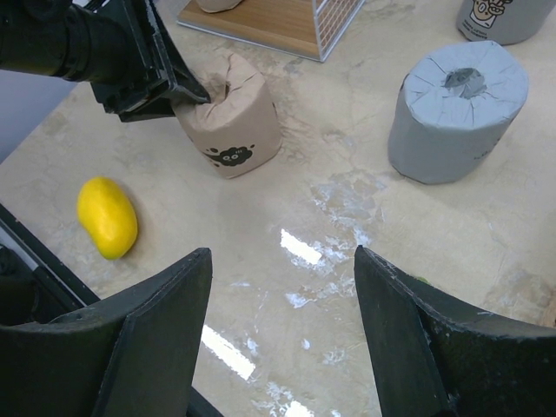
Operator: To push the tan roll at column 234, row 129 toward the grey roll at column 462, row 95, should I put my hand on the left or right side of the tan roll at column 234, row 129, as seen from the camera?
A. left
B. right
Robot: A.
Operator: Which of the yellow fruit at column 107, row 216 or the tan roll at column 234, row 129 does not have the other one to its left, from the camera's view?
A. the yellow fruit
B. the tan roll
Robot: A.
Operator: Setting something down next to the grey roll at column 462, row 95 but not between the yellow fruit at column 107, row 216 and the grey roll at column 462, row 95, which side of the grey roll at column 462, row 95 should it go, right or left?
A. left
B. right
Robot: B.
